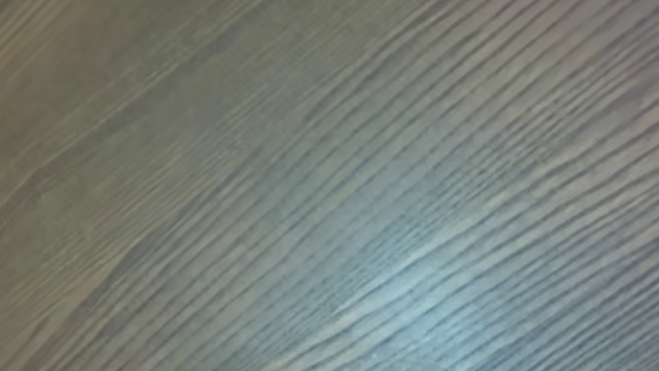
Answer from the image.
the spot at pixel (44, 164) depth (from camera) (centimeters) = 51
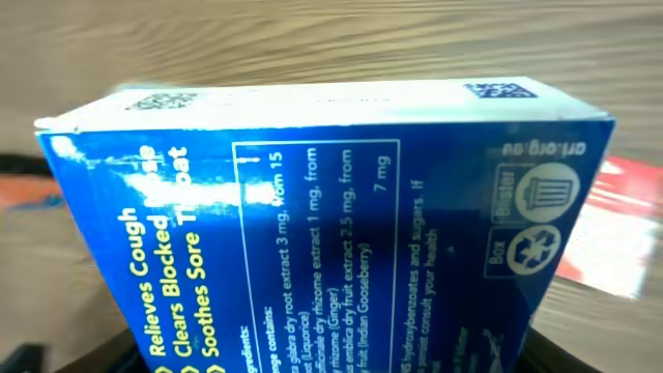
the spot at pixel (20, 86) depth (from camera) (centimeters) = 46
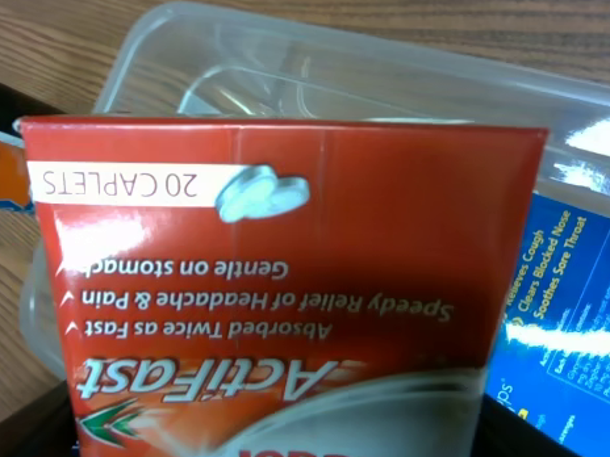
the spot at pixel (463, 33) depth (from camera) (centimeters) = 21
